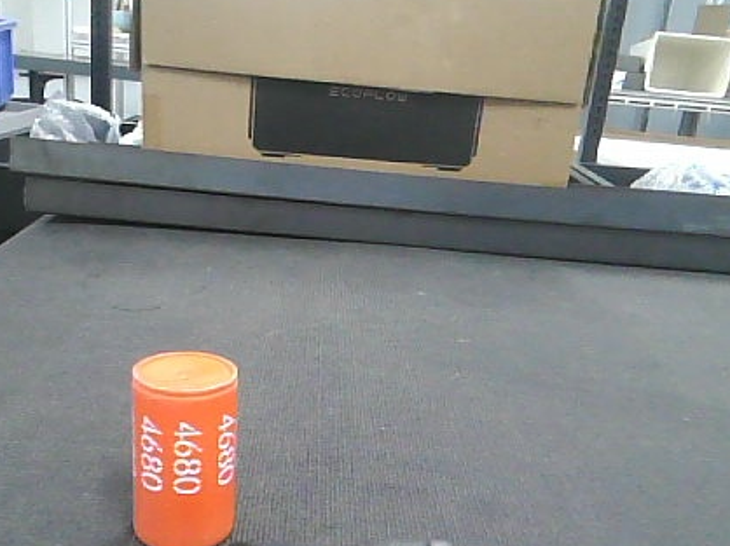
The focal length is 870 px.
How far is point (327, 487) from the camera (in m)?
0.448
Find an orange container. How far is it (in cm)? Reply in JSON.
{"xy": [185, 391], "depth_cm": 36.4}
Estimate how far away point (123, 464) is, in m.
0.462
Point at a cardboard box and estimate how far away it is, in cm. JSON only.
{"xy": [196, 112], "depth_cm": 92.3}
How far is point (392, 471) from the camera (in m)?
0.469
